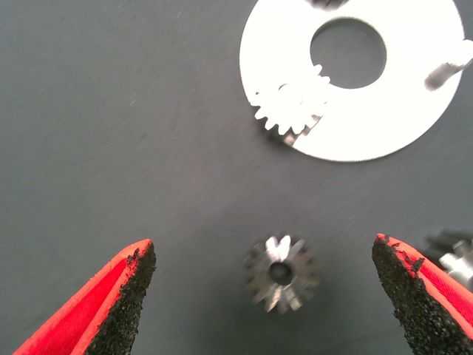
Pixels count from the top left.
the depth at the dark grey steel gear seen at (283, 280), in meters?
The estimated depth of the dark grey steel gear seen at (283, 280) from the camera is 0.176 m.
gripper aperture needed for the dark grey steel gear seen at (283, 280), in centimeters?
The physical width of the dark grey steel gear seen at (283, 280) comes out to 4.3 cm.
